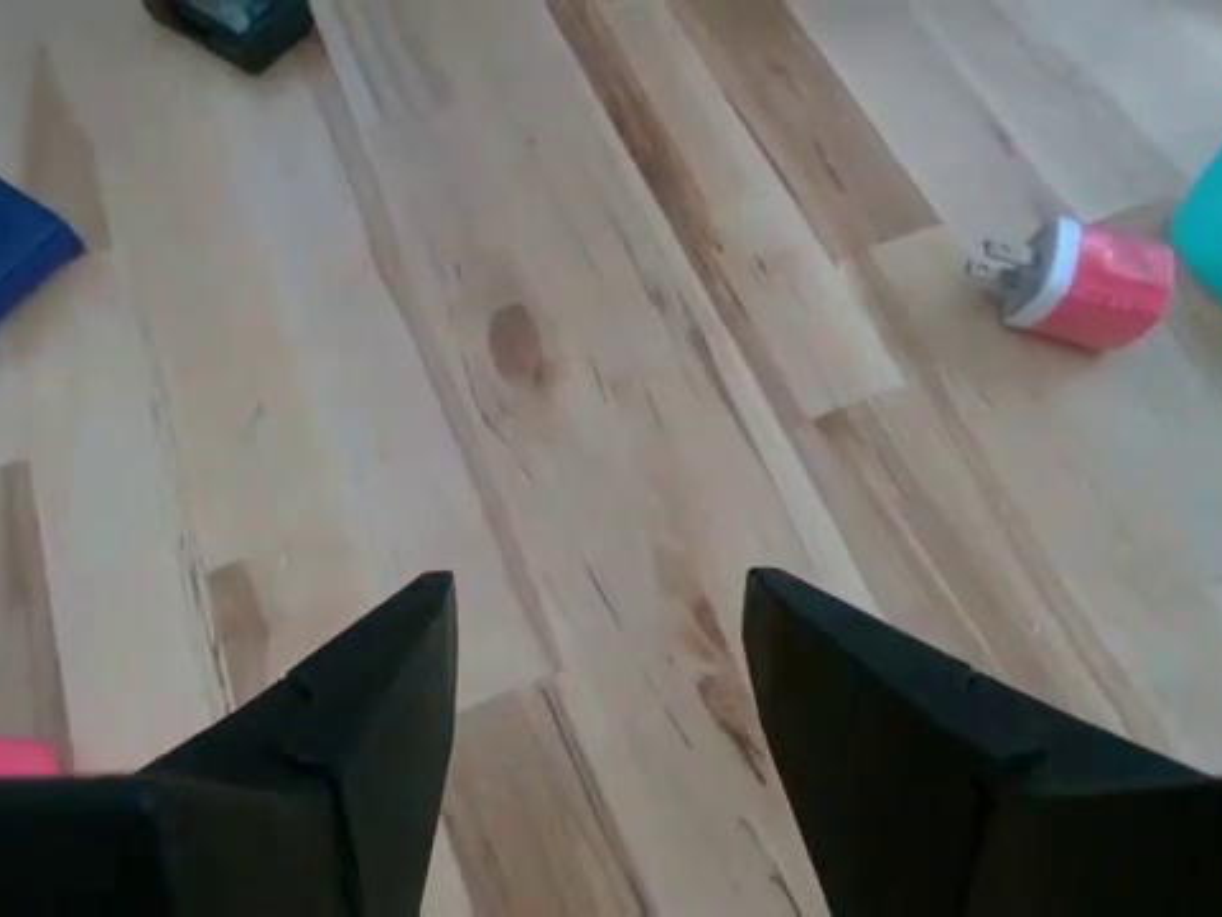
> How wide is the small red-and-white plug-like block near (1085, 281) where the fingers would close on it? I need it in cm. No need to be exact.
~3 cm
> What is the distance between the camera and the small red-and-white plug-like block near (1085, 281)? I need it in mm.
~239 mm
